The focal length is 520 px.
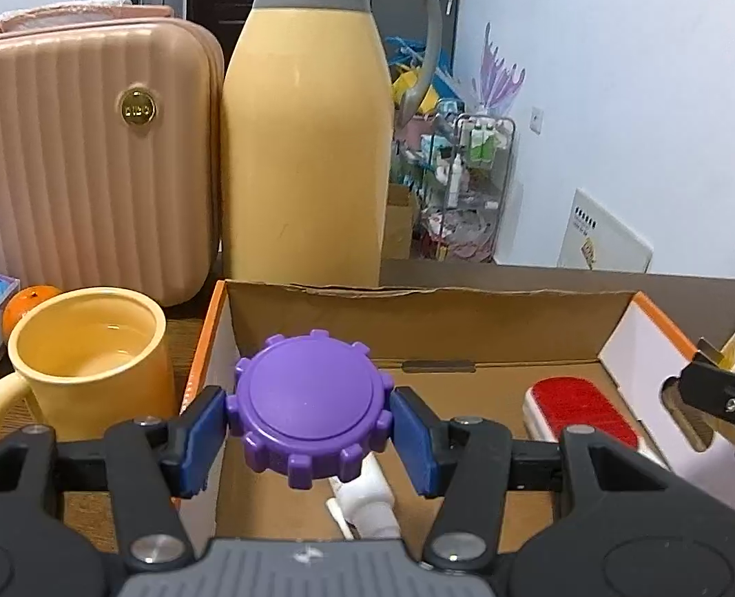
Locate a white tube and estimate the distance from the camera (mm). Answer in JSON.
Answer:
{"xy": [368, 505], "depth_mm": 246}

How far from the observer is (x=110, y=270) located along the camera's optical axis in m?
0.37

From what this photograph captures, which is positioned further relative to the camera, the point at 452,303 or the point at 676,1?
the point at 676,1

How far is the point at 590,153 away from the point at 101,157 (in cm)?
139.5

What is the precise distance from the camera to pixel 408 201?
215.3 centimetres

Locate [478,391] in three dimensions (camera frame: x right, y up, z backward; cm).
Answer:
(8.3, -6.9, -37.3)

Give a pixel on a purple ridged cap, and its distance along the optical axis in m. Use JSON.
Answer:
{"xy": [309, 409], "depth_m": 0.147}

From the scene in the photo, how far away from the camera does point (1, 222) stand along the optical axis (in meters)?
0.34

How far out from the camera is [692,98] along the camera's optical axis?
3.003ft

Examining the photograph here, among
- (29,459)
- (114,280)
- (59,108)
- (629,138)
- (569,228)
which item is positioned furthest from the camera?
(569,228)

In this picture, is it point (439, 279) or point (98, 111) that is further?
point (439, 279)

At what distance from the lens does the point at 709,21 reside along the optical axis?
803mm

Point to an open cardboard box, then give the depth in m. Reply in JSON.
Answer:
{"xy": [423, 295], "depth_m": 0.359}

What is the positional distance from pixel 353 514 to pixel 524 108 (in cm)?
188.4

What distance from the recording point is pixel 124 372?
0.781 ft

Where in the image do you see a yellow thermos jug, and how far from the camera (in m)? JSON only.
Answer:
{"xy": [309, 123], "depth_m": 0.346}

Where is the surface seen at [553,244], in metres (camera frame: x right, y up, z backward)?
(0.623, 0.172, -1.636)

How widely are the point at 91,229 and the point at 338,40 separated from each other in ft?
0.77

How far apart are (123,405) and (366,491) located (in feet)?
0.44

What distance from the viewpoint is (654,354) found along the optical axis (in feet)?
1.15

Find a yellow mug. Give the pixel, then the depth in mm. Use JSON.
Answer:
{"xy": [92, 357], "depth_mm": 298}

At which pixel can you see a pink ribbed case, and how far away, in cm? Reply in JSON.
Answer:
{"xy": [51, 164], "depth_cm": 32.1}

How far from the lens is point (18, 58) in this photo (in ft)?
0.91
